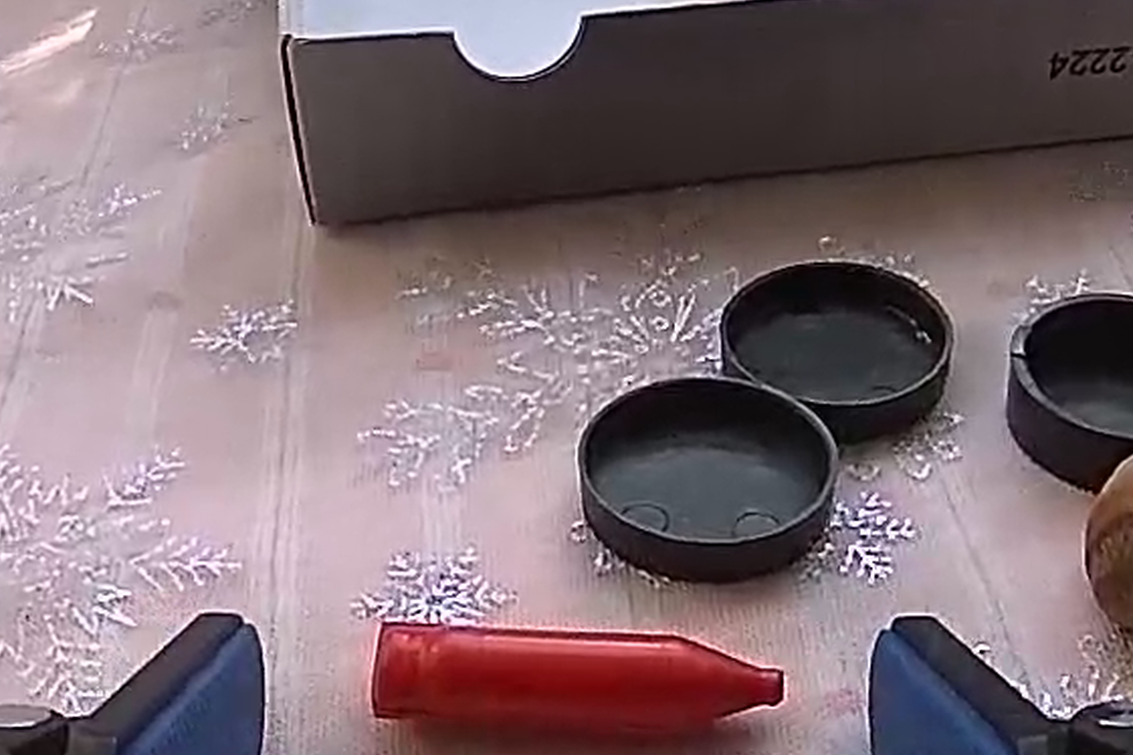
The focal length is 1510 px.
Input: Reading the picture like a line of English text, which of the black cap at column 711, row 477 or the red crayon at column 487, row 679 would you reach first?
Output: the red crayon
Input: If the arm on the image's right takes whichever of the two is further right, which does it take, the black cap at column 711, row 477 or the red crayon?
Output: the black cap
